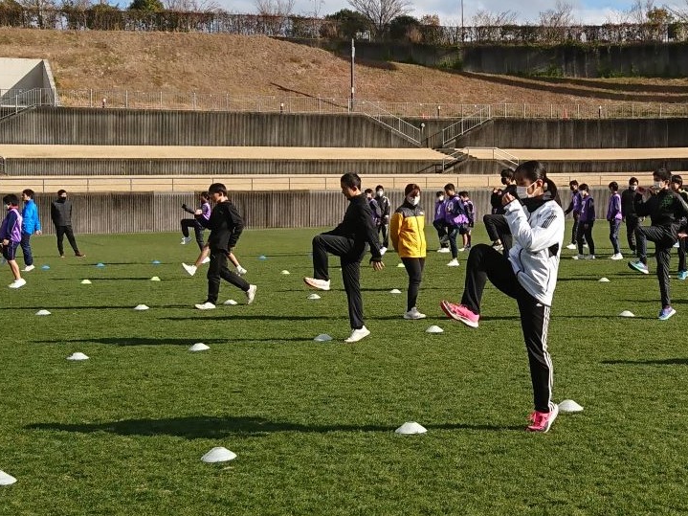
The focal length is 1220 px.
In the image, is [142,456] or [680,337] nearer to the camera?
[142,456]

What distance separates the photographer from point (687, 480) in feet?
21.8

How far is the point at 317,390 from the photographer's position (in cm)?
988

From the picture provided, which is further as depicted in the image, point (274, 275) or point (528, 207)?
point (274, 275)

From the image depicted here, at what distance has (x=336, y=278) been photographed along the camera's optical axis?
73.3 feet

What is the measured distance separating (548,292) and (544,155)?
54.4 m

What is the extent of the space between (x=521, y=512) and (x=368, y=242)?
720cm

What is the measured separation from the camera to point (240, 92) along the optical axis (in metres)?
71.6

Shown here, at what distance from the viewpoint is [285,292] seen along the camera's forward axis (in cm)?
1925

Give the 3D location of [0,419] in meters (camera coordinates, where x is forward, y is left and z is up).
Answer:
(8.86, 2.46, -1.16)

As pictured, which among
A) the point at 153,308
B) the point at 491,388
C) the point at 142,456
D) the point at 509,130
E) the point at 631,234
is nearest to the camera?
the point at 142,456

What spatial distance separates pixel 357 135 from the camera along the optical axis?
62.1 m

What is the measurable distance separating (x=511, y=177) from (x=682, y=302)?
21.2 feet

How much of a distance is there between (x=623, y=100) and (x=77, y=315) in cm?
6664

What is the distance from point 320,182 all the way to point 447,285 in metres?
30.7

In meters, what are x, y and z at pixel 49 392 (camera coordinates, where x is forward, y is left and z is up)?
(9.99, 2.38, -1.09)

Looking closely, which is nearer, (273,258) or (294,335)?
(294,335)

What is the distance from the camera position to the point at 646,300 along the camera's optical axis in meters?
17.1

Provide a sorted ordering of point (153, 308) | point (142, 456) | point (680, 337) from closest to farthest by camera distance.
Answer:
point (142, 456)
point (680, 337)
point (153, 308)

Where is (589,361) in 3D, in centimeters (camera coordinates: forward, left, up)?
(1119, -228, -96)

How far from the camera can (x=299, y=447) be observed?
25.4ft

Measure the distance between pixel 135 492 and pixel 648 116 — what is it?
6329 centimetres

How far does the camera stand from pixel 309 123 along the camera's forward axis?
60.9 meters
